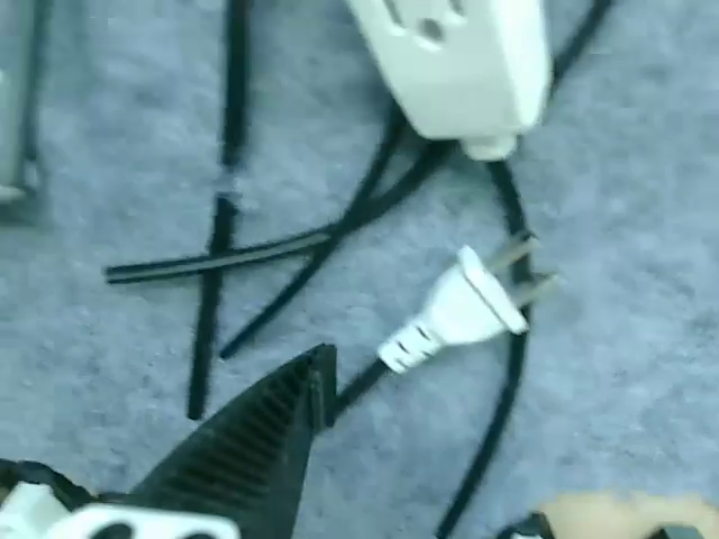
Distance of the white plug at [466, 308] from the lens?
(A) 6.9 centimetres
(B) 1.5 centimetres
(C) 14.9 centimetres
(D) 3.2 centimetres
(C) 14.9 centimetres

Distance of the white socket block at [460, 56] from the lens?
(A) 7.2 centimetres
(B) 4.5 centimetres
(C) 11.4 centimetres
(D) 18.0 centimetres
(C) 11.4 centimetres

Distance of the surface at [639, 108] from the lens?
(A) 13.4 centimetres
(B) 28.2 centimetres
(A) 13.4 centimetres

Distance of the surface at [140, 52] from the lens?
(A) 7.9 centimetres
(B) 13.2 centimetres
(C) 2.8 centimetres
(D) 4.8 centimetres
(B) 13.2 centimetres

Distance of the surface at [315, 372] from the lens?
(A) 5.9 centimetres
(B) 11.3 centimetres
(B) 11.3 centimetres

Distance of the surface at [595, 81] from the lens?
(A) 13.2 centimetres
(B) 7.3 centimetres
(A) 13.2 centimetres

